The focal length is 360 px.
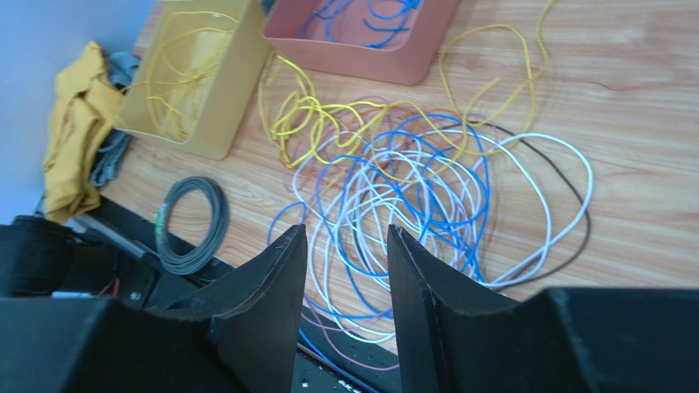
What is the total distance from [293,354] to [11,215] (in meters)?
0.790

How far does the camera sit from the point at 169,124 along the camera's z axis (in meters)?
0.533

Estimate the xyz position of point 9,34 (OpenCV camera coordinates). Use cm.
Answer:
(-54.9, -26.1, 57.6)

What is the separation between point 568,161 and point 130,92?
538mm

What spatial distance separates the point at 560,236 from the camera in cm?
26.0

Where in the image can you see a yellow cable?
[180, 76]

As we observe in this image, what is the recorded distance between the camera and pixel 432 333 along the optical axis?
0.065m

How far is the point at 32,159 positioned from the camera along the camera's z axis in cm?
64.2

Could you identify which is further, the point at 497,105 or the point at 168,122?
the point at 168,122

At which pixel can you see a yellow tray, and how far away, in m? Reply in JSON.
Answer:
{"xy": [219, 120], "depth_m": 0.430}

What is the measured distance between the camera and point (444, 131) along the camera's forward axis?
1.067 feet

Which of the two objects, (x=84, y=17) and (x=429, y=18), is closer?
(x=429, y=18)

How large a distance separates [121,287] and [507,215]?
46.9cm

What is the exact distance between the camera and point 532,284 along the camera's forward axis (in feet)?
0.853

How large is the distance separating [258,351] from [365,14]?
41.5 cm

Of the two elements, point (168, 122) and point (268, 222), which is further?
point (168, 122)

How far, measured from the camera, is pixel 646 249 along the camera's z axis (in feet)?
0.773

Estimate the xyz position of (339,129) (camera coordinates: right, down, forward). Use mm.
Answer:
(-10, -70, 382)

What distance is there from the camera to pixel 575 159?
0.884 feet
